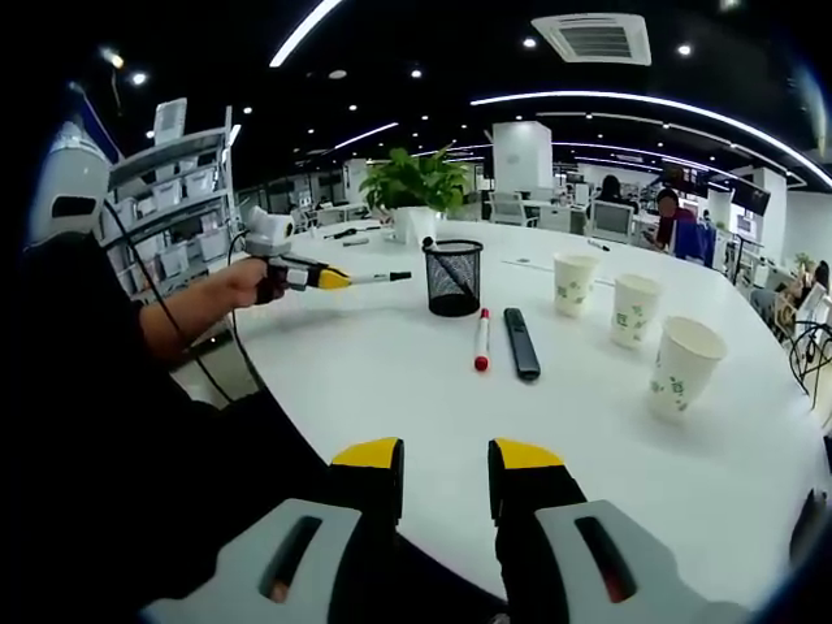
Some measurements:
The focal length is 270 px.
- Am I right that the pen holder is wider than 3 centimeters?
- Yes.
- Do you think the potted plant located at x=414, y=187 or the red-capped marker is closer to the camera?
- The red-capped marker.
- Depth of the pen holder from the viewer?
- 36.3 centimeters.
